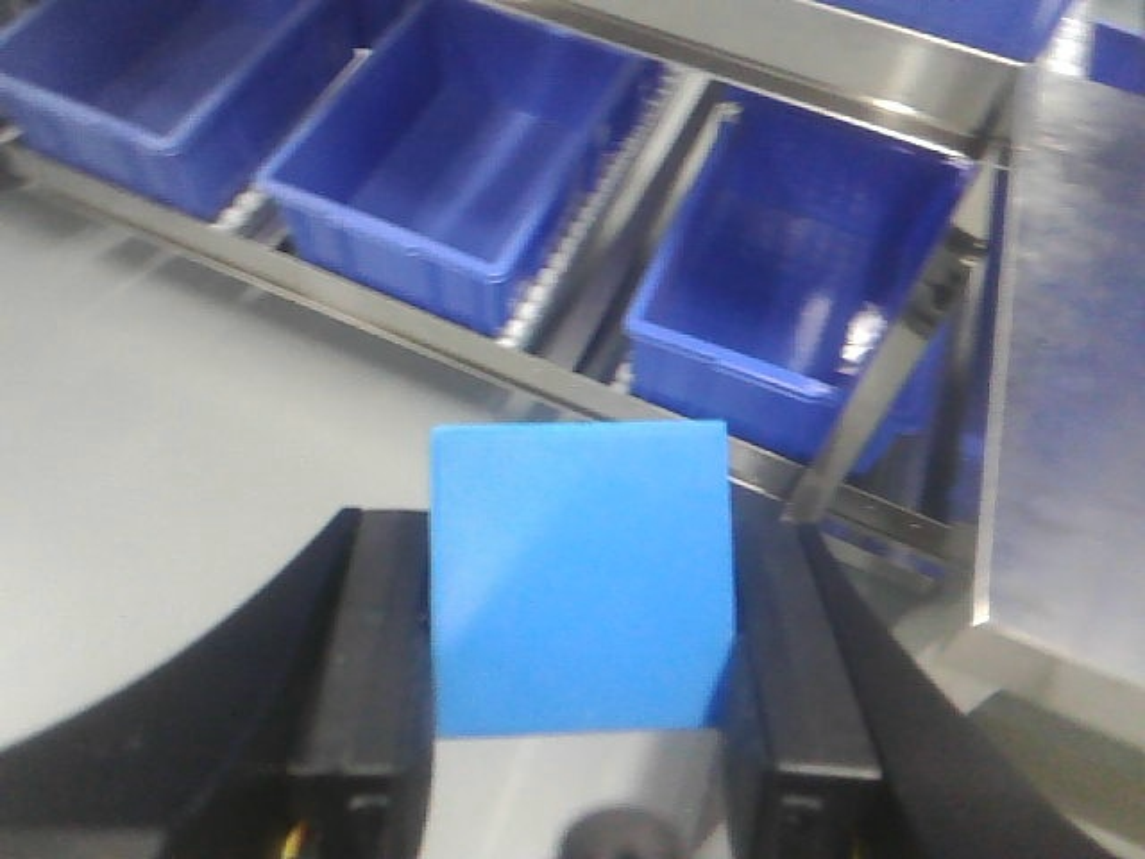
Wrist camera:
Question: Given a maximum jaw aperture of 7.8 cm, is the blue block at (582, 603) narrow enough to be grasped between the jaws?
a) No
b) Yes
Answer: b

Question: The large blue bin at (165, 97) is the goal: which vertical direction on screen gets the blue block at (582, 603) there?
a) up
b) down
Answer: a

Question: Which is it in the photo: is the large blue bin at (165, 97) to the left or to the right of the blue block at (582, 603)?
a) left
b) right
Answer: a

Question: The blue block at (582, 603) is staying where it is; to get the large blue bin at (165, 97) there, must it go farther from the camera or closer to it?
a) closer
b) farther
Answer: a

